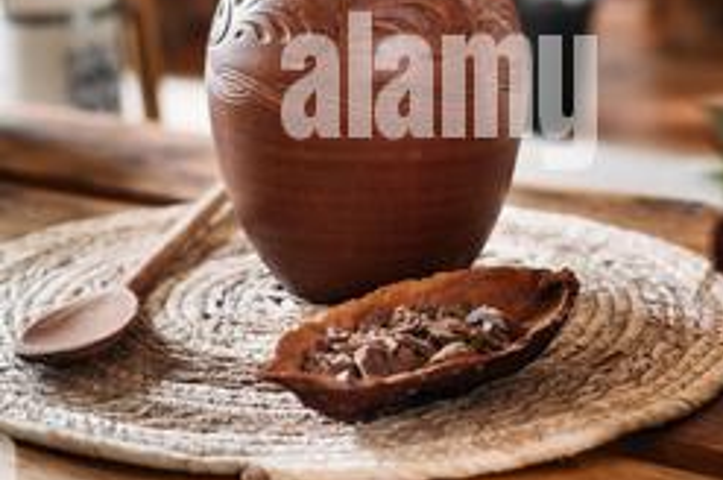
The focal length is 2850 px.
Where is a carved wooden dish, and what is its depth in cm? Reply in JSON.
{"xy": [446, 376], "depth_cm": 121.9}
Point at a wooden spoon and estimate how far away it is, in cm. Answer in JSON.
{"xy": [112, 302], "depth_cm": 133.4}
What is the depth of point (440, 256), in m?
1.35
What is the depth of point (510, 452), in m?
1.18
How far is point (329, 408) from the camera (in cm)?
121.2
